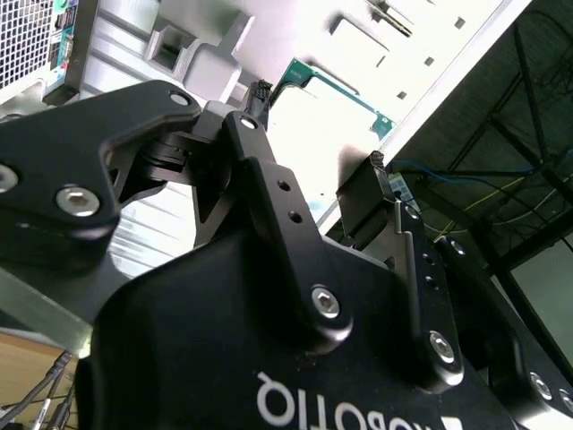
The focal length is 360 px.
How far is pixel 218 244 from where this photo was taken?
0.080m

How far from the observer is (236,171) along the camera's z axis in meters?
0.098

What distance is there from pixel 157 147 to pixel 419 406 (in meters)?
0.095

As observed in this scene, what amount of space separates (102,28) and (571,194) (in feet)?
3.380

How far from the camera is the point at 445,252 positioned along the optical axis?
123 millimetres

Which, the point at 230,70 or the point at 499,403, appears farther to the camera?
the point at 230,70

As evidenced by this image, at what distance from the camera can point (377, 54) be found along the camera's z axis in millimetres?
329

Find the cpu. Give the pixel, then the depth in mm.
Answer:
(349, 99), 142 mm

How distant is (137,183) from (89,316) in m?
0.061

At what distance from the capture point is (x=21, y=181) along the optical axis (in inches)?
2.39

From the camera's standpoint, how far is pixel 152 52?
0.985 feet

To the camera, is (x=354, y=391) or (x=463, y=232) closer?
(x=354, y=391)

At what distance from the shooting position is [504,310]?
108 millimetres

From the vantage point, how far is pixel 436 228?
1520 millimetres

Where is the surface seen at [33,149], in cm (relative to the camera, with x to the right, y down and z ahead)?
(-4.8, -1.2, 6.7)

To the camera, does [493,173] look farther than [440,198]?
No

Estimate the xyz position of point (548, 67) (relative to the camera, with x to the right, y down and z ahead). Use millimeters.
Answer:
(826, -457, 1096)

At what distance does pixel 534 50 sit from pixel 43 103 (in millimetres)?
1291
